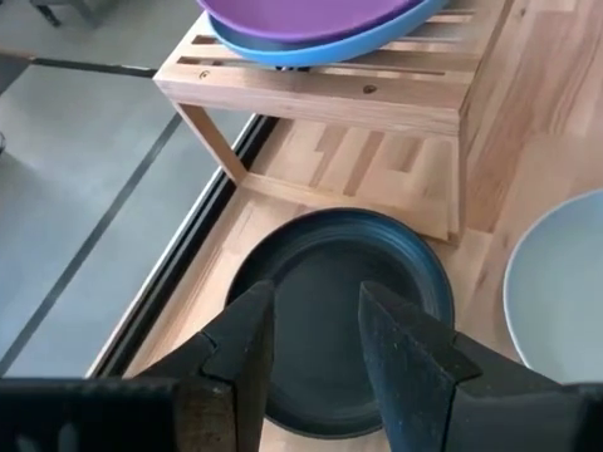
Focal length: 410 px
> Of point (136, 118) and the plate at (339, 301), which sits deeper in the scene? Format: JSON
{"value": "point (136, 118)"}
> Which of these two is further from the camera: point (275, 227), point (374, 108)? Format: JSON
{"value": "point (275, 227)"}
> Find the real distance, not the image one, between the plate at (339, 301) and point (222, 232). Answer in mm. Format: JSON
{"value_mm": 162}
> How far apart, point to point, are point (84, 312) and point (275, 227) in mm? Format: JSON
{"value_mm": 1471}
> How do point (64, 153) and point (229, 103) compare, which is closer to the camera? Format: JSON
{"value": "point (229, 103)"}
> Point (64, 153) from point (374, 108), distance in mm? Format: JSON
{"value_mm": 2456}
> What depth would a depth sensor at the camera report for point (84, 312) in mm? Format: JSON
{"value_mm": 1588}
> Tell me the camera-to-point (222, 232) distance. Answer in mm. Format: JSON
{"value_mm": 452}
